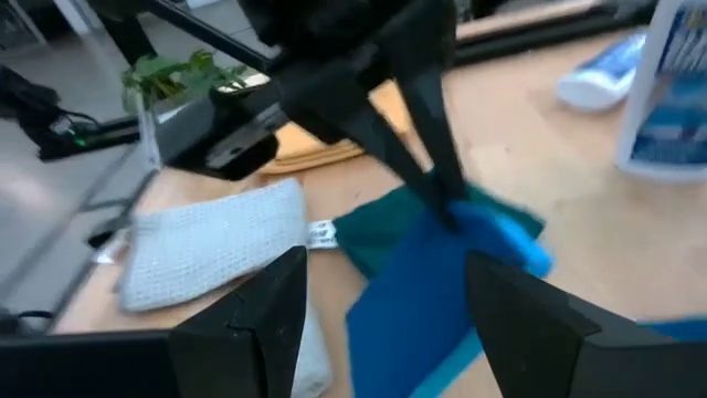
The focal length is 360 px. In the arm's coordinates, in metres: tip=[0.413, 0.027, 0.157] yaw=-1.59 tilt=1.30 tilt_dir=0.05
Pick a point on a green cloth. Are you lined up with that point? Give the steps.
Green cloth: at (371, 228)
Where the gripper would land, going straight down: (409, 343)
Error right in the picture ≈ -0.022 m
Error up in the picture ≈ 0.146 m
Picture right, in the arm's axes = (cos(yaw), sin(yaw)) = (cos(-1.59), sin(-1.59)) = (-0.019, -1.000)
Picture up, in the arm's axes = (-sin(yaw), cos(yaw)) = (1.000, -0.019)
Move = error right * picture right + error up * picture up = -0.022 * (-0.019, -1.000) + 0.146 * (1.000, -0.019) = (0.146, 0.019) m
Goal = tip + move = (0.413, 0.027) + (0.146, 0.019) = (0.559, 0.046) m
Distance to move = sqrt(0.146^2 + 0.019^2) = 0.147 m
Lined up (within 0.02 m)? 0.147 >= 0.02, so no
